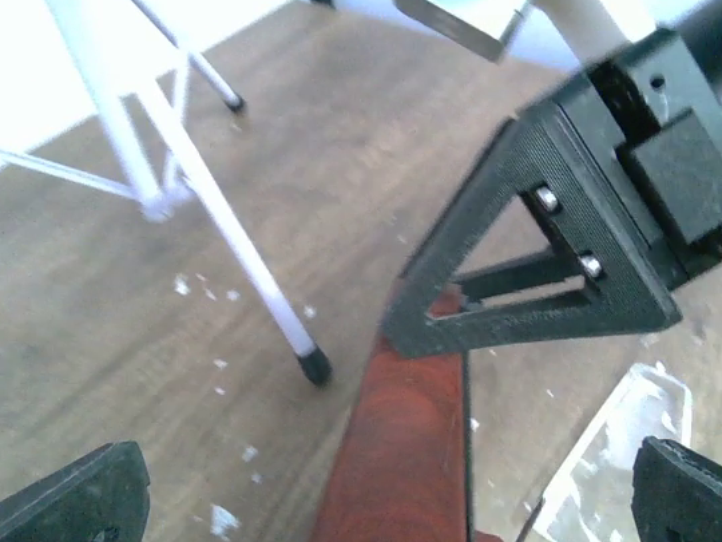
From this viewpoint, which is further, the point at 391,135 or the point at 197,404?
the point at 391,135

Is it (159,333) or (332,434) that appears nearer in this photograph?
(332,434)

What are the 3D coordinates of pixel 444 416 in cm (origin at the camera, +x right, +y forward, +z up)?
(2.3, 14.5, -4.1)

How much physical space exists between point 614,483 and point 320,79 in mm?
539

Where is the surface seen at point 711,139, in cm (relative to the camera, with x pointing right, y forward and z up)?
(7.9, 11.3, 2.9)

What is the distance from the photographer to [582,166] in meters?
0.124

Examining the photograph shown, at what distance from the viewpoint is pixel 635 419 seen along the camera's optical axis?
0.342m

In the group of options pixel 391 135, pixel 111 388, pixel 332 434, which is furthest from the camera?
pixel 391 135

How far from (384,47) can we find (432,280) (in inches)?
24.56

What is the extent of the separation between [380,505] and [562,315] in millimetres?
69

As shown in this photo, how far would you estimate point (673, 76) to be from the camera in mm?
112

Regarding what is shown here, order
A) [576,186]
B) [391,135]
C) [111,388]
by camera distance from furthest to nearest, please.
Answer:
[391,135] > [111,388] > [576,186]

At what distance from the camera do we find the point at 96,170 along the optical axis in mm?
551

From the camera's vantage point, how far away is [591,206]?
0.126 metres

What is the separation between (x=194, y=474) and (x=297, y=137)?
0.364m

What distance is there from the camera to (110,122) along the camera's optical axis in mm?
377

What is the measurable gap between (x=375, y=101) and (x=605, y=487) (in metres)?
0.466

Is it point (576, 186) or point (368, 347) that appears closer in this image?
point (576, 186)

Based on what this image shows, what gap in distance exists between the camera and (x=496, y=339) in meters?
0.150

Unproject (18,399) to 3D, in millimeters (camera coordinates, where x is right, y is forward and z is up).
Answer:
(-243, 378, -91)

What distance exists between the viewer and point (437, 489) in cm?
12.4

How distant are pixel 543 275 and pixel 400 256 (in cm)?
25.7

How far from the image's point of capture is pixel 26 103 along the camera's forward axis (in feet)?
1.843
